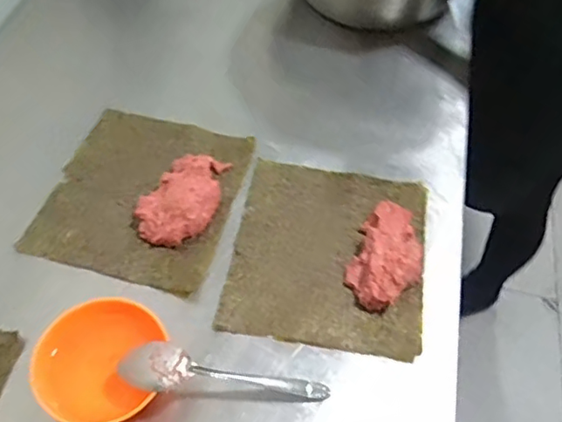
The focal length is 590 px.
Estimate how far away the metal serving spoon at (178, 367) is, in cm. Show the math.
Edge pixels: (118, 372), (325, 384)
Real size parallel to the image plane ≈ 16.8 cm
Apparent size = √((325 − 118)² + (384 − 372)²) = 207 px
Distance = focal length × real size / apparent size = 590 × 16.8 / 207 = 47.9 cm
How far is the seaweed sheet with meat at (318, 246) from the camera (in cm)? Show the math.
Edge pixels: (233, 251), (422, 283)
Real size parallel to the image plane ≈ 18.9 cm
Apparent size = √((422 − 233)² + (283 − 251)²) = 192 px
Distance = focal length × real size / apparent size = 590 × 18.9 / 192 = 58.1 cm
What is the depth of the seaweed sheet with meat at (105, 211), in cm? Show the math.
Edge pixels: (15, 249), (253, 140)
Real size parallel to the image plane ≈ 27.1 cm
Apparent size = √((253 − 15)² + (249 − 140)²) = 262 px
Distance = focal length × real size / apparent size = 590 × 27.1 / 262 = 61.0 cm
